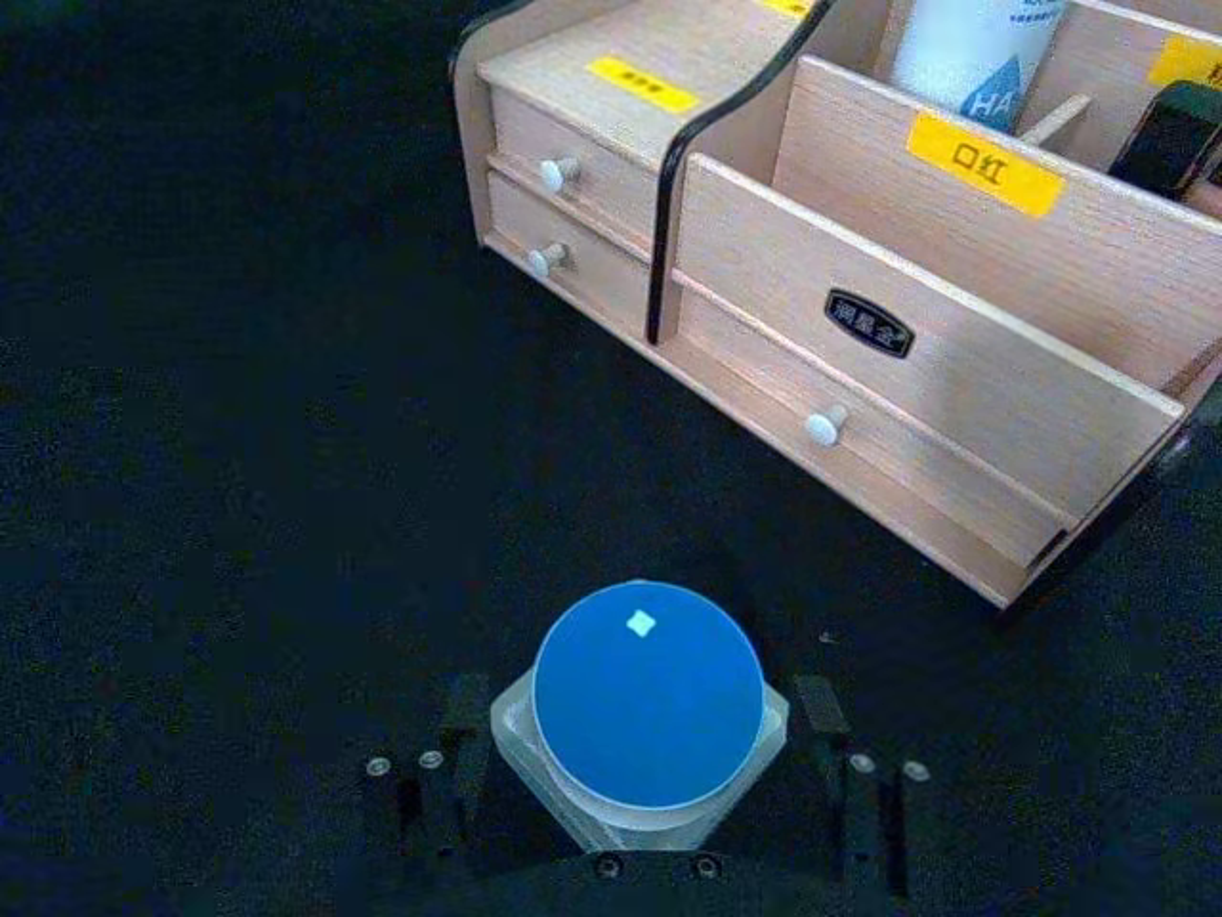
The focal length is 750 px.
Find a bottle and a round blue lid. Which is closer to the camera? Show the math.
Bottle: pixel (969, 56), depth: about 23.2 cm
Round blue lid: pixel (646, 673), depth: about 17.3 cm
Depths: 17.3 < 23.2
Closer to the camera: round blue lid
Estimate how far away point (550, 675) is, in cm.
17.3
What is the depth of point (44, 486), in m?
0.27
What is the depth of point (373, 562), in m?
0.25
